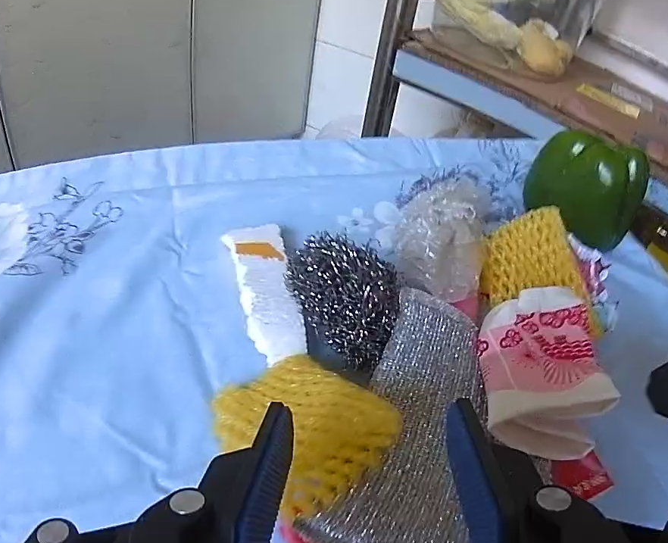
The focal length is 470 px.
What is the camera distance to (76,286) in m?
0.24

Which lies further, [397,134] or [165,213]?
[397,134]

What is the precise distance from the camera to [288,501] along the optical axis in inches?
5.58

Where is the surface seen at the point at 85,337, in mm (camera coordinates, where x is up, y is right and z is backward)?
(-32, -128, -214)

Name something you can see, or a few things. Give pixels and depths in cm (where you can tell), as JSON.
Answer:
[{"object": "silver mesh cloth", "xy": [422, 465]}, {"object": "yellow foam net", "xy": [312, 427]}, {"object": "steel wool ball", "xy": [342, 302], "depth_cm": 20.2}]

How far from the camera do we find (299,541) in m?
0.14

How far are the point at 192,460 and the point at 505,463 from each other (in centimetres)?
13.8

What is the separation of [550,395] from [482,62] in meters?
0.46

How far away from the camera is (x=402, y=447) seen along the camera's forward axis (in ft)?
0.53

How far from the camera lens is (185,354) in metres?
0.22

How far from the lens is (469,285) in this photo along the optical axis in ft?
0.75

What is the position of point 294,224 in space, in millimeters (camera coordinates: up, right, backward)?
(29, -25, -293)

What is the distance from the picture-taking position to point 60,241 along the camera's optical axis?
25.4 cm

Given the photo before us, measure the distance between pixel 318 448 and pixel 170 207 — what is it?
19.7 cm

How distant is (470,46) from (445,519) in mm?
553

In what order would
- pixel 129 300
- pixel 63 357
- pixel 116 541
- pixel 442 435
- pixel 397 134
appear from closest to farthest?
pixel 116 541, pixel 442 435, pixel 63 357, pixel 129 300, pixel 397 134

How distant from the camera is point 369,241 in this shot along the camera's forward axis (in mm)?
295

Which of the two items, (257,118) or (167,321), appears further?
(257,118)
